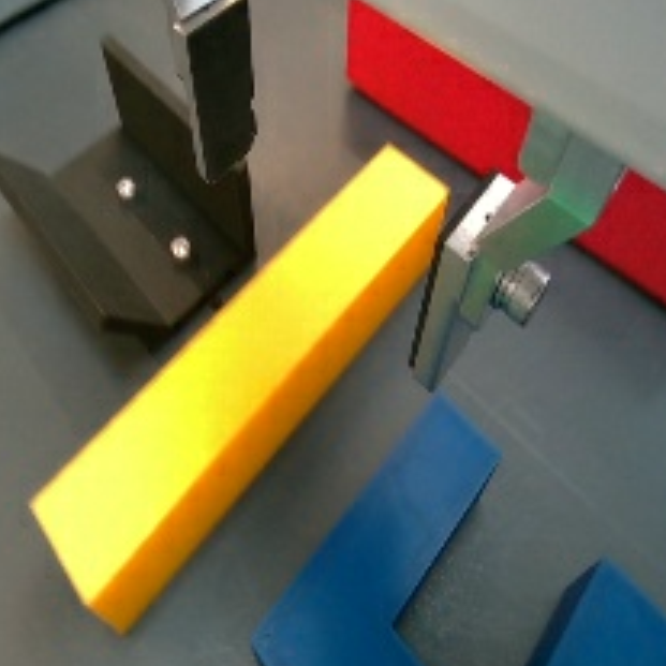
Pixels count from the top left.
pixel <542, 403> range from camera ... 9.3 inches.
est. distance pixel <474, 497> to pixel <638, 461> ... 3.6 inches.
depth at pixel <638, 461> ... 8.9 inches.
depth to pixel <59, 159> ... 11.9 inches.
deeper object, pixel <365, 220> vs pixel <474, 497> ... Pixel <365, 220>.
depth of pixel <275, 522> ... 8.1 inches.
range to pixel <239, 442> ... 7.4 inches.
